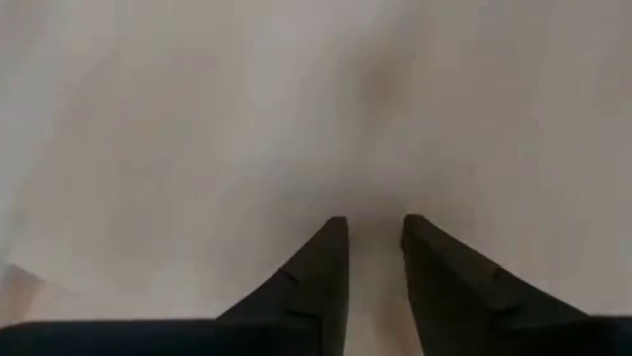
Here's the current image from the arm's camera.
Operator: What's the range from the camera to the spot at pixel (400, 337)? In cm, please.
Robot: The depth is 10.8 cm.
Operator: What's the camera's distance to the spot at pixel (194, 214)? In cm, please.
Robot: Close to 12.1 cm.
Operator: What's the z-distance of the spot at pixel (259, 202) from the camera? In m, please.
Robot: 0.119 m.
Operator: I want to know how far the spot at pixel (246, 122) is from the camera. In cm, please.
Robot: Depth: 12.2 cm.
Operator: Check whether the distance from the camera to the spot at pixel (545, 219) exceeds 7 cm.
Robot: Yep.
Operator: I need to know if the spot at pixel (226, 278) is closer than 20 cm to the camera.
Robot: Yep.
